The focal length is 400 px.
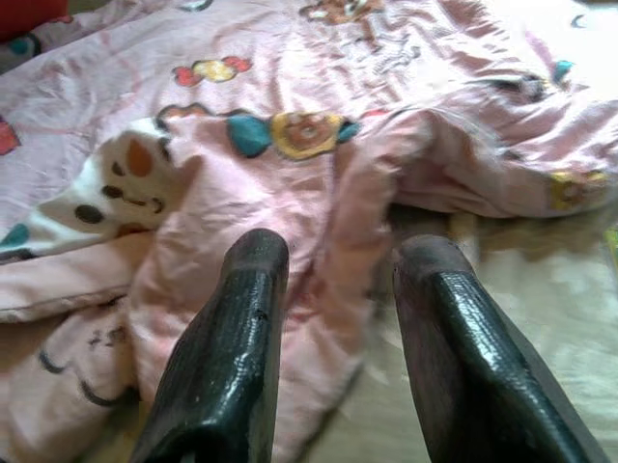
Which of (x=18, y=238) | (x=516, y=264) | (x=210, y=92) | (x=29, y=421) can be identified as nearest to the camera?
(x=29, y=421)

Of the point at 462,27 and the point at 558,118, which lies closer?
the point at 558,118

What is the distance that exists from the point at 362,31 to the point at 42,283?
0.64m

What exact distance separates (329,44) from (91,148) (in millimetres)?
415

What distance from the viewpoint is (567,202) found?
1.197 ft

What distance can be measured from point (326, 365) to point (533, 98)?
42.2 cm

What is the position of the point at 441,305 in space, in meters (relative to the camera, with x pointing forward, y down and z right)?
(0.067, 0.012, 0.023)

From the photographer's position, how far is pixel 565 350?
299 mm

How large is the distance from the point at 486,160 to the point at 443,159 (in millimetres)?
42

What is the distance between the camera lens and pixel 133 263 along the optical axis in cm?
30.4

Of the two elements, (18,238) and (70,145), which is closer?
(18,238)

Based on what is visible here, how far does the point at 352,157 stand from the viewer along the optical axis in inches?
13.12

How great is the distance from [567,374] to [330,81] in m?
0.45

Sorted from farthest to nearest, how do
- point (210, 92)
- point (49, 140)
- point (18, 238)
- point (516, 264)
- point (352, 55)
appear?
point (352, 55), point (210, 92), point (49, 140), point (516, 264), point (18, 238)

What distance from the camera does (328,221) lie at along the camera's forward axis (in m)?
0.32

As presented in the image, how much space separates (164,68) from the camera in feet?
1.81

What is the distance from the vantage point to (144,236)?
319mm

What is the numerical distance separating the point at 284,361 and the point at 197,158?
0.532ft

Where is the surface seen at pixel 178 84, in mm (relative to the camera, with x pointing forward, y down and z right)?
(538, -211, -187)

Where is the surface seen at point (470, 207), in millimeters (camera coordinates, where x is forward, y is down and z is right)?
(369, -26, 152)

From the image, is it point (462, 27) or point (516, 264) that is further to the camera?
point (462, 27)

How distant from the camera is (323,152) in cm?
36.2

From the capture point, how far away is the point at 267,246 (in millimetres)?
93
